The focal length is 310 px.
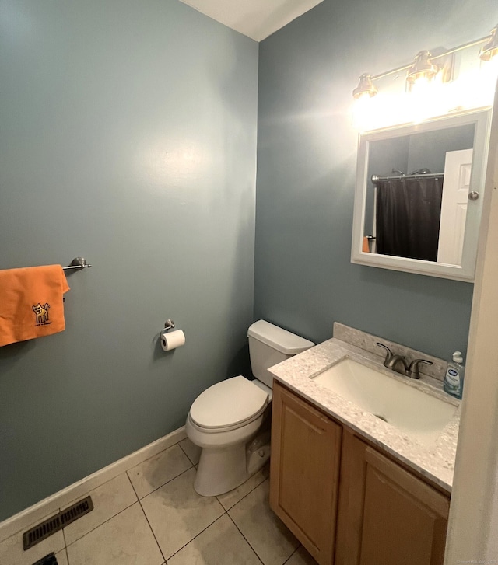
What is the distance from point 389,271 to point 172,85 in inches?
56.1

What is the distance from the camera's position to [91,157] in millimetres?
1385

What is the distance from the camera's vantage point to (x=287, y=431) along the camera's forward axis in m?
1.29

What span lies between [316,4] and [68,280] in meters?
1.80

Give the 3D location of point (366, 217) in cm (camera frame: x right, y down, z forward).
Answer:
(55, -30, 143)

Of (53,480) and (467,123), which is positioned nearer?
(467,123)

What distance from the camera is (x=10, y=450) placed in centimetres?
137

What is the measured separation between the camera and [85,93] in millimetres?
1329

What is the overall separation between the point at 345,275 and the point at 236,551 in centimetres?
137

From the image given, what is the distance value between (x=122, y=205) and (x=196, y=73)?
0.83 metres

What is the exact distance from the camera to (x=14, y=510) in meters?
1.42

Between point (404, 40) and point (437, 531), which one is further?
point (404, 40)

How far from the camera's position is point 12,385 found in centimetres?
132

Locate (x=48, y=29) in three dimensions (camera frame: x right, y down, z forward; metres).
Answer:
(-0.79, -1.01, 1.21)

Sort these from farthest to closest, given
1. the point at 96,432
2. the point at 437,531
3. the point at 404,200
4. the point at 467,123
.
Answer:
the point at 96,432, the point at 404,200, the point at 467,123, the point at 437,531

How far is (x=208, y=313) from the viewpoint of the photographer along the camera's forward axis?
1.96m

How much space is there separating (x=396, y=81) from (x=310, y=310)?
1150 mm

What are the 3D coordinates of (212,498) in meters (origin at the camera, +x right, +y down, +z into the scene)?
(-0.19, 1.14, 1.62)

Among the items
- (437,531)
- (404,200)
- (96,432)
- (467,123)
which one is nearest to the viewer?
(437,531)

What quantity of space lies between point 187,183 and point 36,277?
2.90ft

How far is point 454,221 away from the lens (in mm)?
1161

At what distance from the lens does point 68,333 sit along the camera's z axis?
4.74 ft

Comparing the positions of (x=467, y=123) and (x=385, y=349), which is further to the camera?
(x=385, y=349)
